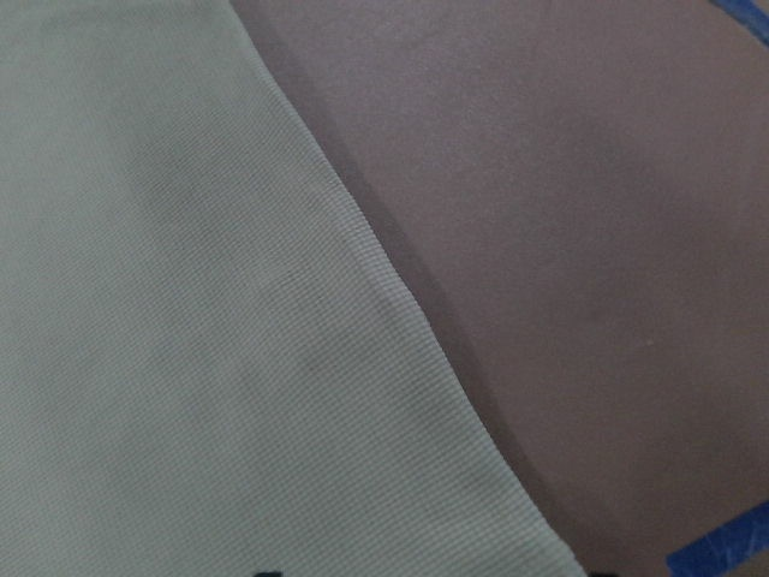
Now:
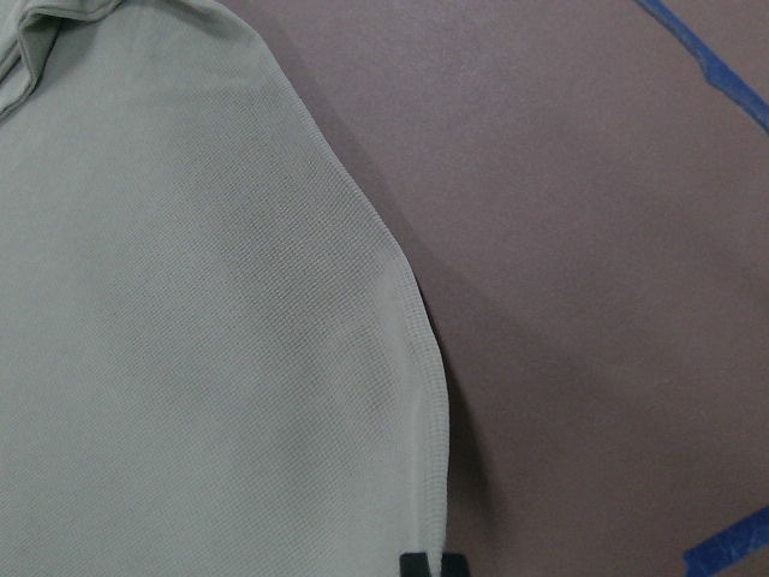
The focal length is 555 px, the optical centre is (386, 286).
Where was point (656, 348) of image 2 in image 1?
[639, 303]
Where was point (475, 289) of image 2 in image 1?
[426, 233]
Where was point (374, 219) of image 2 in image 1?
[312, 150]
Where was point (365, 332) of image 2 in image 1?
[293, 281]
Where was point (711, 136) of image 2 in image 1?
[709, 60]
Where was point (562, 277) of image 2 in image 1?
[530, 219]
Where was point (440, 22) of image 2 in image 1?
out of view
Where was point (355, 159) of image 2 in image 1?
[295, 84]
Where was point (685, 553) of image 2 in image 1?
[669, 558]
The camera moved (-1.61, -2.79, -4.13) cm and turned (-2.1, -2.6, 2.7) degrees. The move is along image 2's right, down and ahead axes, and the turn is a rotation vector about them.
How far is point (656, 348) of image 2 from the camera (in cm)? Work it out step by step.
In image 1: (639, 303)
Lens distortion: small
Corrected for the turn = (639, 303) rotated by (2.1, 2.6, -2.7) degrees = (670, 270)
Parallax in y = 270 - 348 = -78 px
Pixels from centre = 270 - 286 = -16 px
Depth = (focal length · move down - pixels from centre · move ahead) / parallax = (555 · (-2.79) - (-16) · (-4.13)) / (-78) = (-1548.45 - 66.08) / (-78) = -1614.53 / (-78) = 20.7 cm
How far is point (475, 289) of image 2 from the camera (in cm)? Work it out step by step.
In image 1: (426, 233)
Lens distortion: small
Corrected for the turn = (426, 233) rotated by (2.1, 2.6, -2.7) degrees = (449, 210)
Parallax in y = 210 - 289 = -79 px
Pixels from centre = 210 - 286 = -76 px
Depth = (focal length · move down - pixels from centre · move ahead) / parallax = (555 · (-2.79) - (-76) · (-4.13)) / (-79) = (-1548.45 - 313.88) / (-79) = -1862.33 / (-79) = 23.6 cm
